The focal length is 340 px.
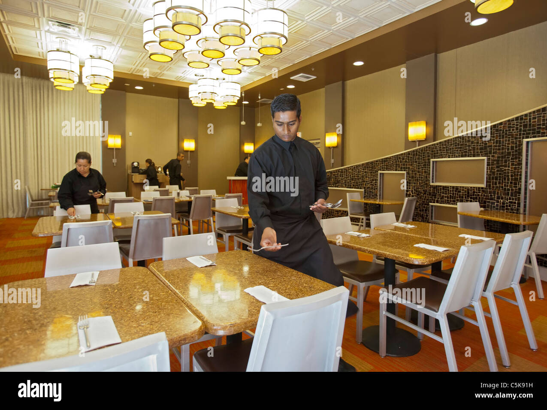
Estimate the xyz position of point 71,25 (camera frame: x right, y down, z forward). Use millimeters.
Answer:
(-3702, -3274, 6290)

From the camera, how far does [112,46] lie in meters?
7.27

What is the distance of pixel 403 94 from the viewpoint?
300 inches

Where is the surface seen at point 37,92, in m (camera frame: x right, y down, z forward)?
(-6.48, -3.08, 9.44)

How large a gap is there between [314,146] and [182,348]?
1452mm

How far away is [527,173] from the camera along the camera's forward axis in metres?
4.44

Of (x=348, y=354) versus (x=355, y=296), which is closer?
(x=348, y=354)

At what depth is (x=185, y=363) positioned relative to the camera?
5.70 ft

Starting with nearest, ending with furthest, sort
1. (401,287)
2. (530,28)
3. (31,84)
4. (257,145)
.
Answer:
(401,287) → (530,28) → (31,84) → (257,145)

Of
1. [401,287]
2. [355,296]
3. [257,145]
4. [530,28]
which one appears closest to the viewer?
[401,287]

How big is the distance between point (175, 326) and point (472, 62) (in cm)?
725

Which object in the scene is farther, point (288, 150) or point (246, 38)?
point (246, 38)

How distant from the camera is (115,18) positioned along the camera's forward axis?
5.97m

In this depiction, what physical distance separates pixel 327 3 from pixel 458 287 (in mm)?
4958

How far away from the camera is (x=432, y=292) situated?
7.70 feet

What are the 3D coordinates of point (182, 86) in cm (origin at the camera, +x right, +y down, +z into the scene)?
(-264, -341, 991)

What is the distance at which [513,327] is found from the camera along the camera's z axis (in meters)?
2.98

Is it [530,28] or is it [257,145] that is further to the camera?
[257,145]

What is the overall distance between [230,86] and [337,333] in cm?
686

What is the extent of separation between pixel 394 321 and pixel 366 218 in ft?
12.9

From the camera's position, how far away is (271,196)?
2055mm

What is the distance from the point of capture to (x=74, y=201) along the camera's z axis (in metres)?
4.44

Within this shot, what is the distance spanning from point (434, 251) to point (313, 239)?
0.88 meters
